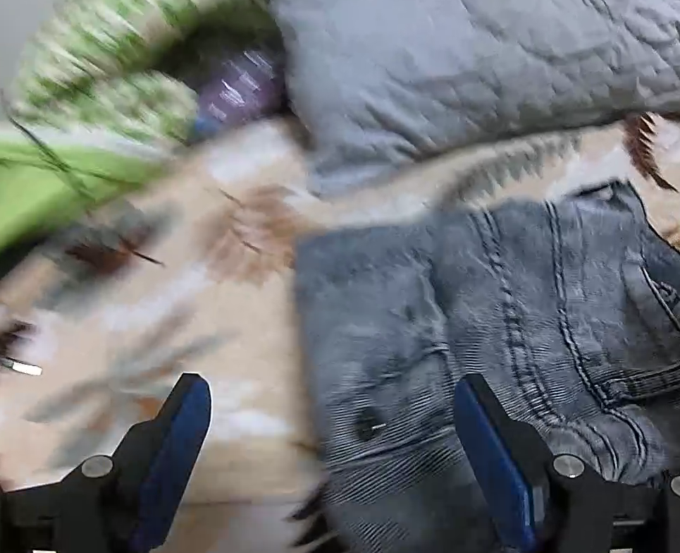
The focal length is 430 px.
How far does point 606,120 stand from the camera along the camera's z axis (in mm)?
384

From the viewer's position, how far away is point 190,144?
0.490m

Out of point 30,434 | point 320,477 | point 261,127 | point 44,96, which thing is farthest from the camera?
point 261,127

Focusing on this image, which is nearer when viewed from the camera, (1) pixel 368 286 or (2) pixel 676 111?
(1) pixel 368 286

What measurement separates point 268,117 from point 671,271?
1.602 ft

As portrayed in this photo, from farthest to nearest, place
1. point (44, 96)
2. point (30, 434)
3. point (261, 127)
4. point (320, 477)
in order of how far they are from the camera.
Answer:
point (261, 127), point (44, 96), point (30, 434), point (320, 477)

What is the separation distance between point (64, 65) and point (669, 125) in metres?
0.697

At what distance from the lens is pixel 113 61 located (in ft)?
1.327

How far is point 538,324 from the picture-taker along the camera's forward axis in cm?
18.9

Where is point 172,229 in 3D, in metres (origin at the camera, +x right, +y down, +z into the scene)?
(-0.169, -0.047, 0.413)

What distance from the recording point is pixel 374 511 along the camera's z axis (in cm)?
14.2

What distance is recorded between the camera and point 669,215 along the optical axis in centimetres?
28.3

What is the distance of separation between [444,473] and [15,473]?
0.943ft

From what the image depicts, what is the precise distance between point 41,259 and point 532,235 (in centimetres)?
42.8

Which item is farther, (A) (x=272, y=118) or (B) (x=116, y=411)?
(A) (x=272, y=118)

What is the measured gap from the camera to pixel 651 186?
1.031 feet

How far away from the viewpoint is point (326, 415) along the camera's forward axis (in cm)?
17.9

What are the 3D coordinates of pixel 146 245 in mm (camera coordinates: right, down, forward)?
(-195, -30, 406)

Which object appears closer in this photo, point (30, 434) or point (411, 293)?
point (411, 293)

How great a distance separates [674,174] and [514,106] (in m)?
0.177

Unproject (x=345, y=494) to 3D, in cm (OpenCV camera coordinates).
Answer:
(0.3, 8.4, 15.1)

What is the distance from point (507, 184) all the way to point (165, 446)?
1.155ft

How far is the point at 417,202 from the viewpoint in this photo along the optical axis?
0.366 m
